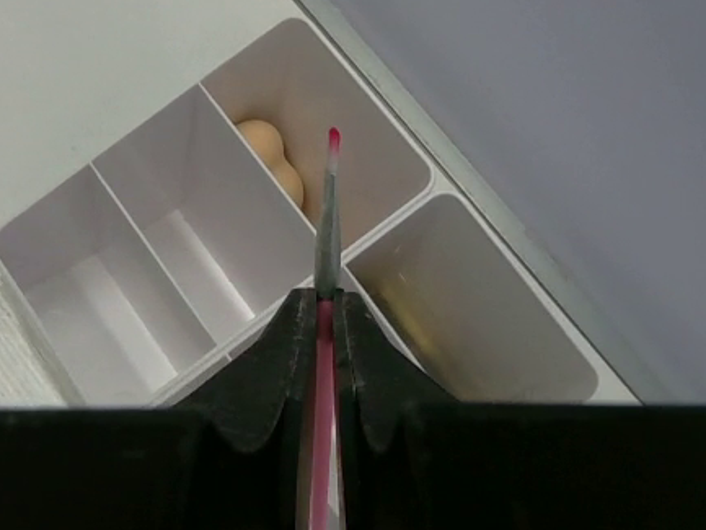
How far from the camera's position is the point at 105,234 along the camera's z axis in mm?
300

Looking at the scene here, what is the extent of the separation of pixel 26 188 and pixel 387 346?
0.961 feet

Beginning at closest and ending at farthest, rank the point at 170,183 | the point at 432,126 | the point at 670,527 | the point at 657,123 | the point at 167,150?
the point at 670,527 → the point at 167,150 → the point at 170,183 → the point at 657,123 → the point at 432,126

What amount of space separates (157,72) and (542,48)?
0.761 feet

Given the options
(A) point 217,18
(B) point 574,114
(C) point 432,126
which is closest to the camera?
(B) point 574,114

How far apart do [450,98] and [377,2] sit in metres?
0.087

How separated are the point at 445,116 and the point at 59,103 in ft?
0.834

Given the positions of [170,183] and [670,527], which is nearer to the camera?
[670,527]

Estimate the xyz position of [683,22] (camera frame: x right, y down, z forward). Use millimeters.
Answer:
(159, -117, 305)

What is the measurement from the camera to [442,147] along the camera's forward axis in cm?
45.1

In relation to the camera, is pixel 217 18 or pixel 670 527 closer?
pixel 670 527

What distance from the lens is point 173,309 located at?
27.3cm

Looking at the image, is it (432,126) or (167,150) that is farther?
(432,126)

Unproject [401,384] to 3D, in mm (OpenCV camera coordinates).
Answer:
(7, 16, 90)

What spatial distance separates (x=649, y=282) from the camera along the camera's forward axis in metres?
0.406

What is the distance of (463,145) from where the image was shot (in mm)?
453

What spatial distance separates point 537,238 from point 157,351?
0.266 m

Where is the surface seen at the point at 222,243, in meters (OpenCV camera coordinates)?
(-0.069, -0.011, 0.335)

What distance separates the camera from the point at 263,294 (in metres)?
0.324

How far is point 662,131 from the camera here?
345mm

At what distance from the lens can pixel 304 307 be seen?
5.11 inches

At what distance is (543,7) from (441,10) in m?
0.077

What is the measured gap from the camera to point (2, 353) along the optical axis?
299 mm
